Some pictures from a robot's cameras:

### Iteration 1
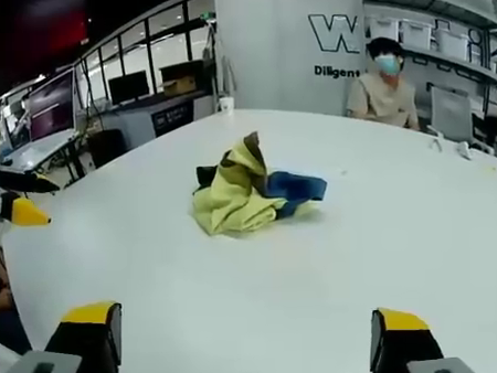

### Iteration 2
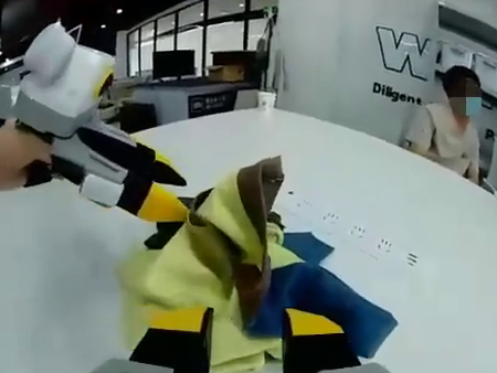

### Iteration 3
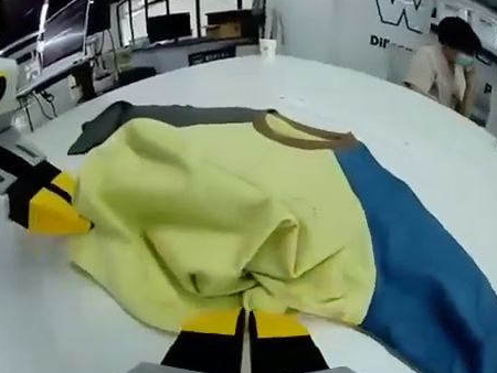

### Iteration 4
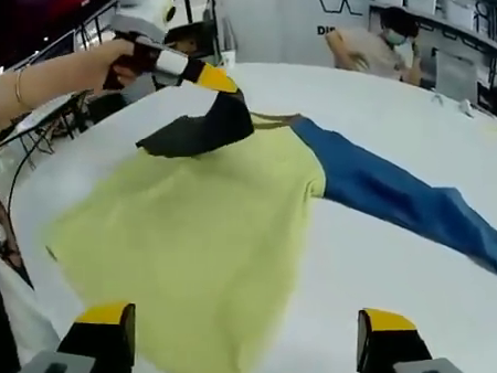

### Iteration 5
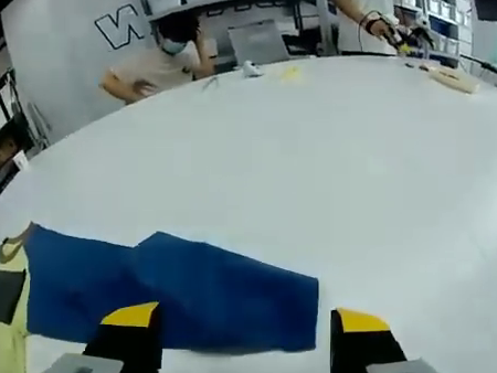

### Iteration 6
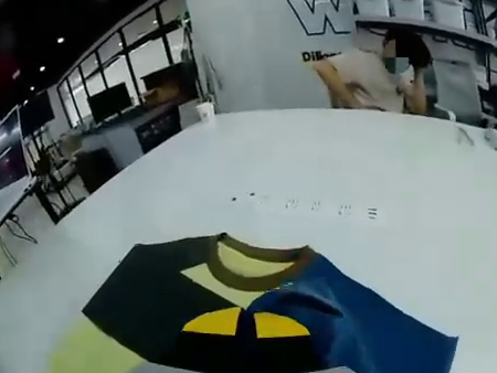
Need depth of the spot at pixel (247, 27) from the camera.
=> Roughly 2.063 m
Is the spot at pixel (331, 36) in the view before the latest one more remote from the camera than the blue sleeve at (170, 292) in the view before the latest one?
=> Yes
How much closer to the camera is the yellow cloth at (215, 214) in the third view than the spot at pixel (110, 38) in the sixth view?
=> 3.111 m
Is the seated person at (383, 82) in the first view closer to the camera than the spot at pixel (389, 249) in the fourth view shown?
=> No
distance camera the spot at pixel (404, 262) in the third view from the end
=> Roughly 0.183 m
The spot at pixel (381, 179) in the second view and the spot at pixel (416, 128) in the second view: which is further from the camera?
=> The spot at pixel (416, 128) in the second view
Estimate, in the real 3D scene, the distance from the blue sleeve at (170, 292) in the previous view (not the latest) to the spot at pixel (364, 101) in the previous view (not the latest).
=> Roughly 0.445 m
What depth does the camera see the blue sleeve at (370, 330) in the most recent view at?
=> Roughly 0.166 m
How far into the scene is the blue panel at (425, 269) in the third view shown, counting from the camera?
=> Roughly 0.122 m
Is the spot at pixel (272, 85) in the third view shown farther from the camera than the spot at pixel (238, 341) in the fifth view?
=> Yes
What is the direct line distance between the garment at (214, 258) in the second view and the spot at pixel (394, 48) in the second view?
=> Roughly 2.587 m
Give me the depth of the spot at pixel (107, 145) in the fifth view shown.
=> Roughly 0.487 m
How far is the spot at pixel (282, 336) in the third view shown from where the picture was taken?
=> Roughly 0.079 m
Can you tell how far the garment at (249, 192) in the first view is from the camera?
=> Roughly 0.384 m
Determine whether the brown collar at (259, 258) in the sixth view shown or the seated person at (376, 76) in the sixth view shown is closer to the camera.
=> The brown collar
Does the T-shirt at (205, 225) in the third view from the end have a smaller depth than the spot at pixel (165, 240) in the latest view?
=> Yes
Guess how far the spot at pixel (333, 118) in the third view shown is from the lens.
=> Roughly 0.362 m
